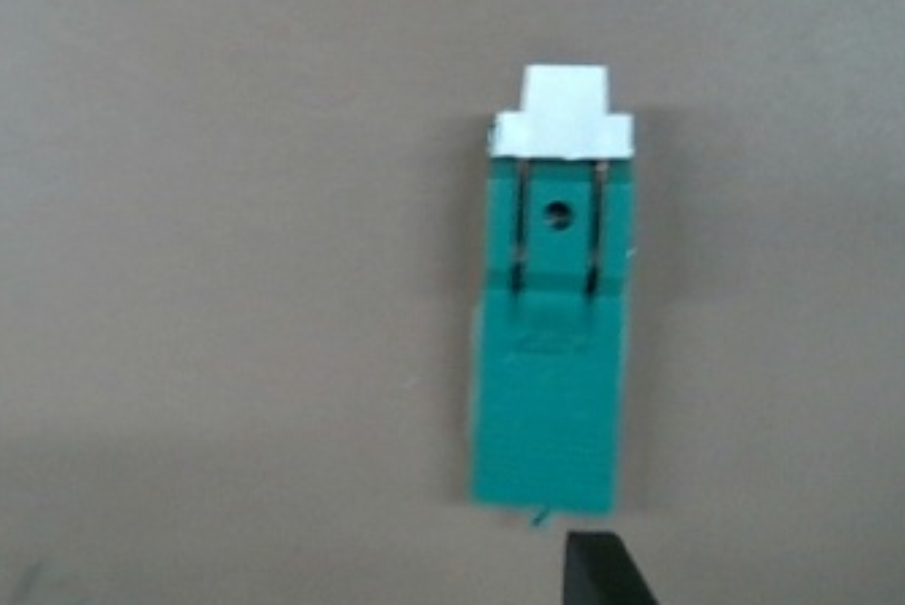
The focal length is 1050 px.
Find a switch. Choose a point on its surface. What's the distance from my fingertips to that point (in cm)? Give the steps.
Where the fingertips would meet: at (254, 591), depth ≈ 16.4 cm
Switch: at (556, 318), depth ≈ 31.8 cm
Forward = object depth - fingertip depth = 31.8 - 16.4 = 15.4 cm
Right of the fingertips ≈ 8.2 cm
Down from the fingertips ≈ -2.4 cm
Straight-line distance = √(forward² + right² + down²) = √(15.4² + 8.2² + (-2.4)²) = 17.6 cm
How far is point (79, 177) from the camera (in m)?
0.382
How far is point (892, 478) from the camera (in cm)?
33.0
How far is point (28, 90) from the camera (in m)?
0.387
